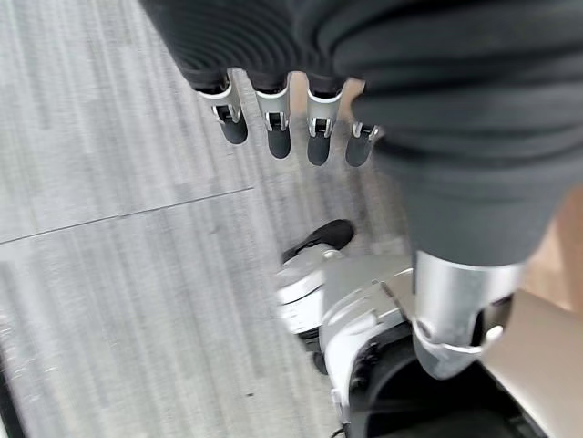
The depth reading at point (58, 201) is 611 millimetres.
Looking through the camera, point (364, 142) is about 154 millimetres away.
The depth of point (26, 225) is 608 millimetres.
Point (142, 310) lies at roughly 627 millimetres from the camera.
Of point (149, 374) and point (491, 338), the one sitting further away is point (149, 374).
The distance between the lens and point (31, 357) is 614 millimetres.
